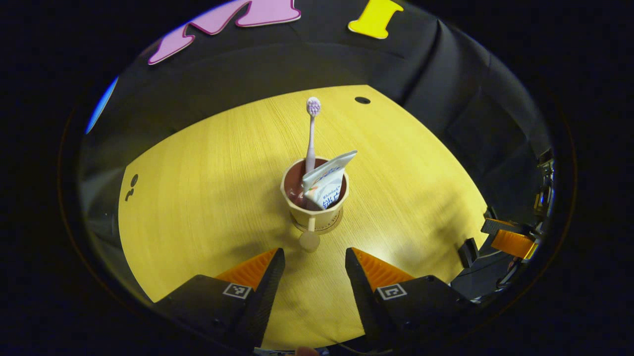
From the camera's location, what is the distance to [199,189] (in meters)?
0.281

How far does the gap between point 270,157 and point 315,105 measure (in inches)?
8.15

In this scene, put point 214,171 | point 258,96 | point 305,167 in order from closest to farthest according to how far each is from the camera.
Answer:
point 305,167, point 214,171, point 258,96

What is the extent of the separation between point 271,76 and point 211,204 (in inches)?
16.43

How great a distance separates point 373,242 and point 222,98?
21.89 inches

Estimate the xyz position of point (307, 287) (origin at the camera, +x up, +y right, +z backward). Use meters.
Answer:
(-0.192, -0.014, -0.205)

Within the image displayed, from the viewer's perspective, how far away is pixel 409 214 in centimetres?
27.3

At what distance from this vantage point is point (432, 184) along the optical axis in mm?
311

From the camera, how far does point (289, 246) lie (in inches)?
9.46

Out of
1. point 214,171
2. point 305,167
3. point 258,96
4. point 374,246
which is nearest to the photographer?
point 305,167

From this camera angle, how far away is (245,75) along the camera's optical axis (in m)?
0.306

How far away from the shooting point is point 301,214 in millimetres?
172

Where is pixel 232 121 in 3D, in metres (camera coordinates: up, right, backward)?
(0.204, -0.247, -0.391)

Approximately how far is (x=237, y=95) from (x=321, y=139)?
305 millimetres

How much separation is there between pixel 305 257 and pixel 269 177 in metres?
0.184

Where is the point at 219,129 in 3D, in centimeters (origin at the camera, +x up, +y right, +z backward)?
(17.6, -27.8, -37.6)

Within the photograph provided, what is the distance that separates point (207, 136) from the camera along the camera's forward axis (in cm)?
36.2

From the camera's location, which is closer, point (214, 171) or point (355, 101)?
point (214, 171)

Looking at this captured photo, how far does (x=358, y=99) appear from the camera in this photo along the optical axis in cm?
47.1

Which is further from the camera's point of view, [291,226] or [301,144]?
[301,144]

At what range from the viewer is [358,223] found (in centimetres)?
26.5

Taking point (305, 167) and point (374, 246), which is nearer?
point (305, 167)

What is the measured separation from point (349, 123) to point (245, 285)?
1.438ft
